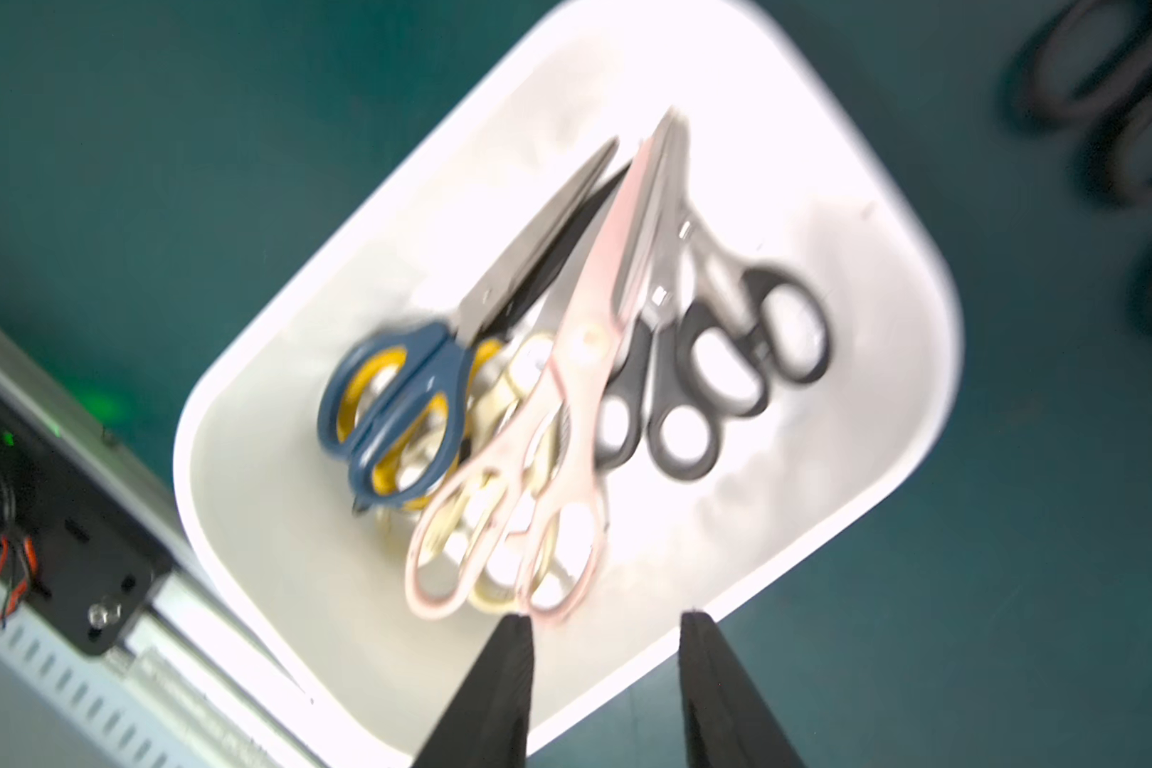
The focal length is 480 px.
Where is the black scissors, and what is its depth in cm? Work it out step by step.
Position in the image: (732, 289)
Opposite edges: (647, 294), (829, 338)
Apparent span = sqrt((829 - 647)**2 + (338 - 294)**2) = 187 px
Actual span ~ 7.6 cm
Depth = focal length * actual span / apparent span = 480 * 7.6 / 187 = 19.5 cm
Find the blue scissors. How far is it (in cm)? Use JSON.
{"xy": [429, 360], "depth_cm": 19.7}
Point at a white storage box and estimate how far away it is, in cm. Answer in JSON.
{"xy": [657, 40], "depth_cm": 16.5}
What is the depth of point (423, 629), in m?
0.202
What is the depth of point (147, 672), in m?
0.254
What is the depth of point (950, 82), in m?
0.189
